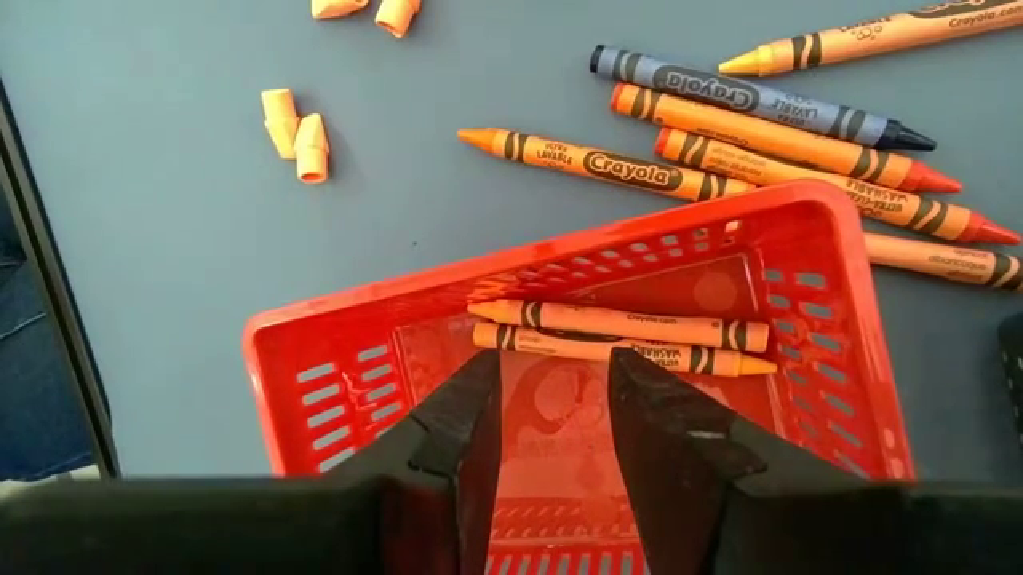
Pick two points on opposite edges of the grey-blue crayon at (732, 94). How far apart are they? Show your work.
Physical size ≈ 9.2 cm
Endpoints: (592, 58), (934, 146)
Size in the image = √((934 - 592)² + (146 - 58)²) = 353 px
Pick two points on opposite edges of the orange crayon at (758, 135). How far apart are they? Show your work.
Physical size ≈ 9.1 cm
Endpoints: (613, 98), (960, 188)
Size in the image = √((960 - 613)² + (188 - 98)²) = 358 px
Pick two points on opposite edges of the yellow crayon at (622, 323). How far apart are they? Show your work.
Physical size ≈ 8.7 cm
Endpoints: (468, 308), (767, 338)
Size in the image = √((767 - 468)² + (338 - 308)²) = 301 px
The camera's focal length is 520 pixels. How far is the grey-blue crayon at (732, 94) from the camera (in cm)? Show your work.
Distance = focal length × physical size / size in the image = 520 × 9.2 / 353 = 13.6 cm
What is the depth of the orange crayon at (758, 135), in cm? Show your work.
Distance = focal length × physical size / size in the image = 520 × 9.1 / 358 = 13.2 cm
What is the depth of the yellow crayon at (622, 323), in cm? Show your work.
Distance = focal length × physical size / size in the image = 520 × 8.7 / 301 = 15.0 cm
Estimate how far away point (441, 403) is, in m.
0.08
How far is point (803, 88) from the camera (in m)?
0.14
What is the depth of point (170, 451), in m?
0.24
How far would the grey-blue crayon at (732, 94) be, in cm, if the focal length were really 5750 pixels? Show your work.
Distance = focal length × physical size / size in the image = 5750 × 9.2 / 353 = 149.9 cm
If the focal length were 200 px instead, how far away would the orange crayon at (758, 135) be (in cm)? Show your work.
Distance = focal length × physical size / size in the image = 200 × 9.1 / 358 = 5.1 cm
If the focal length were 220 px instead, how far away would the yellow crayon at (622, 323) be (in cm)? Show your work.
Distance = focal length × physical size / size in the image = 220 × 8.7 / 301 = 6.4 cm
